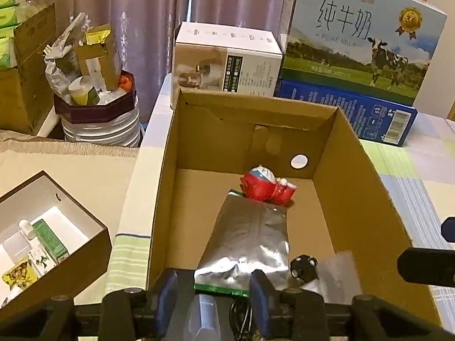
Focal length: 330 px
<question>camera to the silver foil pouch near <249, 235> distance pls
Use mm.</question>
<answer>Depth: 322mm.</answer>
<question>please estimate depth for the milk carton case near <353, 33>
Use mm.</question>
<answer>Its depth is about 465mm.</answer>
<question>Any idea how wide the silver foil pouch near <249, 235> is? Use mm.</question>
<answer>Around 78mm across.</answer>
